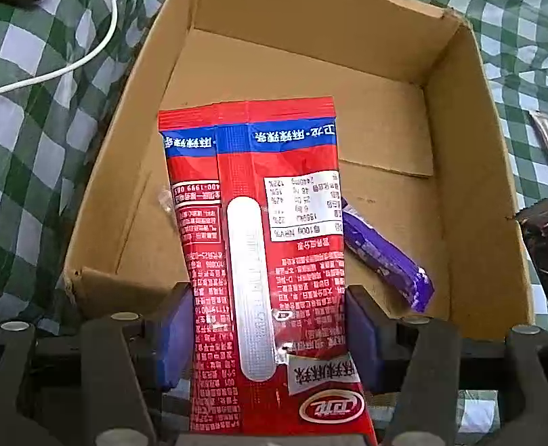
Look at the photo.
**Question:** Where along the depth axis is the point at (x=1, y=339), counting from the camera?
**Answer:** ~3.4 inches

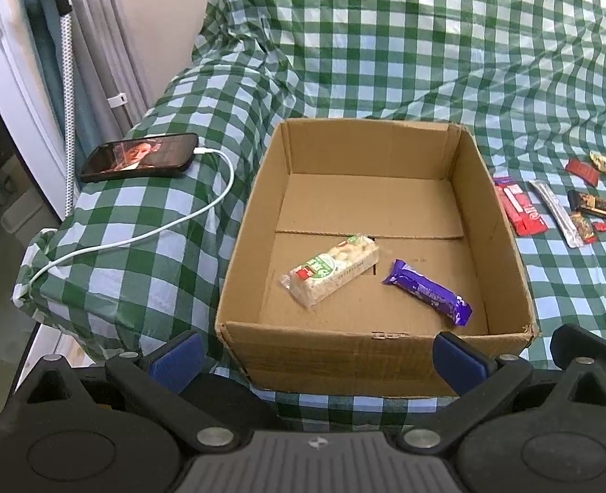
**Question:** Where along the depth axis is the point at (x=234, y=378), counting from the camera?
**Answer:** ~15.1 inches

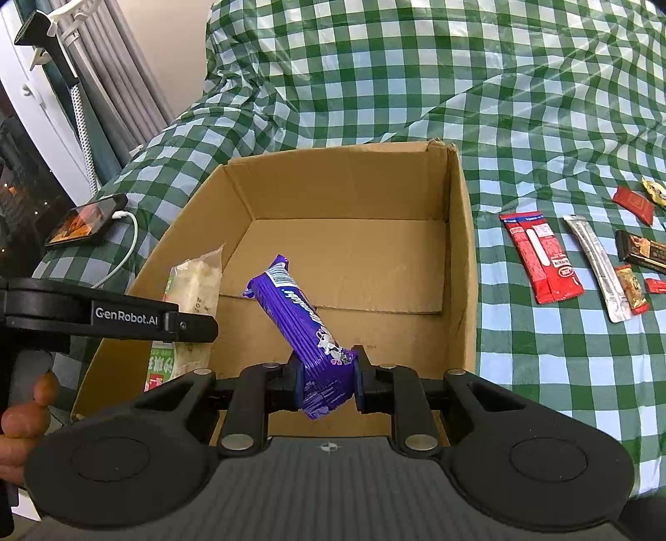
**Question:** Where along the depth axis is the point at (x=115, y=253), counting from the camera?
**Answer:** ~11.5 inches

